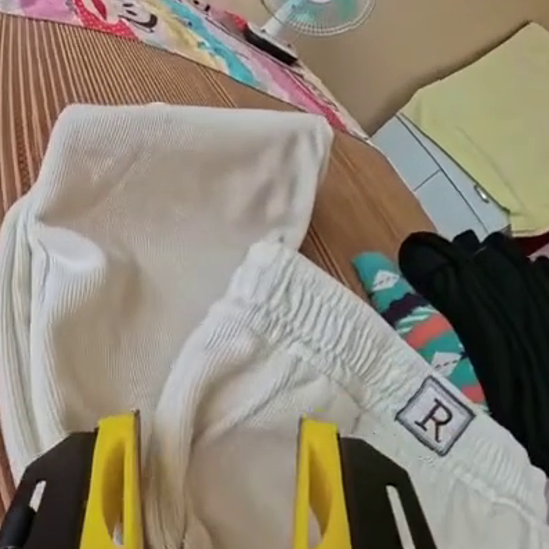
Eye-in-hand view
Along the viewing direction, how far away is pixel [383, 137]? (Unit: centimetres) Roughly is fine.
That's 211 centimetres.
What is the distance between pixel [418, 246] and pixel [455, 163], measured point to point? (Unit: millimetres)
They're about 1495 millimetres apart.
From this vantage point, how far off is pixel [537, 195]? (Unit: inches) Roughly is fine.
Approximately 66 inches.
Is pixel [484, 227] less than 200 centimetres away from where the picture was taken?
Yes.
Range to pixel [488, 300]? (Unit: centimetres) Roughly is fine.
Roughly 53 centimetres from the viewpoint.
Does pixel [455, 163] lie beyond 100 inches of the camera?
No.
